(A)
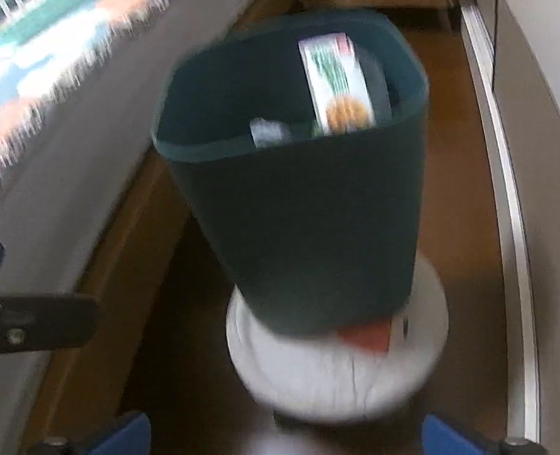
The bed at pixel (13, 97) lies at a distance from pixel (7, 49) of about 256mm.
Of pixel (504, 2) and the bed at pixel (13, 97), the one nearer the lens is the bed at pixel (13, 97).
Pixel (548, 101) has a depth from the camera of 480mm.
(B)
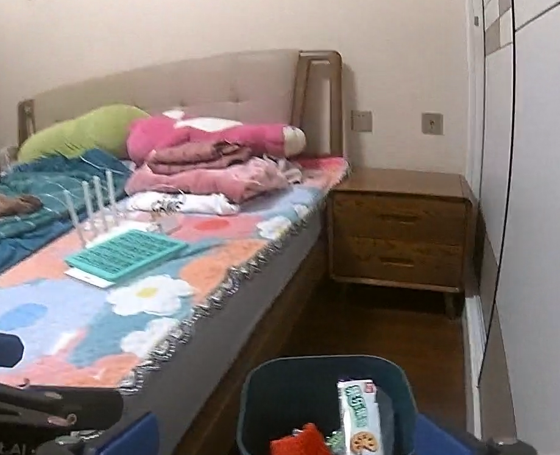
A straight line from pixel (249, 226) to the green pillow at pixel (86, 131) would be 1097mm long.
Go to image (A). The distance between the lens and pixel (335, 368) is 484mm.
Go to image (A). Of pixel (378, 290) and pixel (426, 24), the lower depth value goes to pixel (378, 290).
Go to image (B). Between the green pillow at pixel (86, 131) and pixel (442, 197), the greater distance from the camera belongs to the green pillow at pixel (86, 131).
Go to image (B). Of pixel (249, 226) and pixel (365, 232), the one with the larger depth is pixel (365, 232).
